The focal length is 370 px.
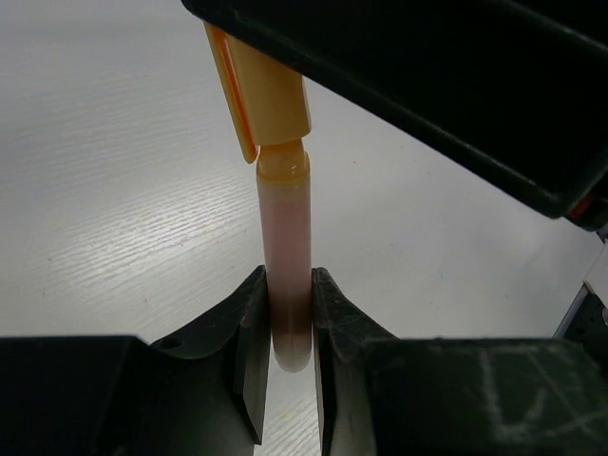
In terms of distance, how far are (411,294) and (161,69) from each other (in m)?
0.297

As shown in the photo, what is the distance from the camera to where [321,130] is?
372mm

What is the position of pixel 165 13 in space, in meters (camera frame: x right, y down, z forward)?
(-0.127, -0.198, 0.332)

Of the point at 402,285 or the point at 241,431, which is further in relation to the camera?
the point at 402,285

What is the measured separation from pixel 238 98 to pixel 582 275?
0.603m

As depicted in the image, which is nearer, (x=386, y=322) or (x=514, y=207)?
(x=386, y=322)

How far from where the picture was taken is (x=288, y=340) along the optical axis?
126mm

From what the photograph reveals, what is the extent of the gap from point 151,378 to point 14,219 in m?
0.243

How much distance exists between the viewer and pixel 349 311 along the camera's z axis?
0.311 feet

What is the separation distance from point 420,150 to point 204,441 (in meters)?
0.438

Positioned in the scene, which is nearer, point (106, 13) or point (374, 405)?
point (374, 405)

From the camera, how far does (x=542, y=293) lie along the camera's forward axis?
1.498 feet

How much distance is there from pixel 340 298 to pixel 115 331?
17.7cm

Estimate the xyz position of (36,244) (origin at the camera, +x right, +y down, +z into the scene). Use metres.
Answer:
(-0.161, 0.007, 0.219)

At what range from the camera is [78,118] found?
25.9 cm

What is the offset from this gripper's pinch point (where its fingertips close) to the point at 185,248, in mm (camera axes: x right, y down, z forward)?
(-80, -6, 113)

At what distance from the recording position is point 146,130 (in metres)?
0.281

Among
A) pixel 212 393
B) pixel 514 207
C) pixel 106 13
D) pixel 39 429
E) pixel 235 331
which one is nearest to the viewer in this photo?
pixel 39 429

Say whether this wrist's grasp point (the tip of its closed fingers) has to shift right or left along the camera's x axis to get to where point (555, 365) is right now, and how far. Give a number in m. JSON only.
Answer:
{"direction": "right", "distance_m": 0.030}

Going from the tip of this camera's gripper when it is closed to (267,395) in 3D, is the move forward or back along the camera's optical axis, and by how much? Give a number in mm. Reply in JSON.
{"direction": "back", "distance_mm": 63}

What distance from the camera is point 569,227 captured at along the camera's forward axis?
55.5cm

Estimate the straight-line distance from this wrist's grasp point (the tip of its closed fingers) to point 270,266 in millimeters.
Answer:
43

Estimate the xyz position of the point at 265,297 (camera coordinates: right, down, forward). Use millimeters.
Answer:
(-12, 18, 106)

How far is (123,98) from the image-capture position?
0.281 metres

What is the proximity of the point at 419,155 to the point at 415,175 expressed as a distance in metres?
0.033

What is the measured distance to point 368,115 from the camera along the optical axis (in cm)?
41.8

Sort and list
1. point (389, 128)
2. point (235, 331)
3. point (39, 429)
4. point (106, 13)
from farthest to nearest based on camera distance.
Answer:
point (389, 128) > point (106, 13) > point (235, 331) > point (39, 429)
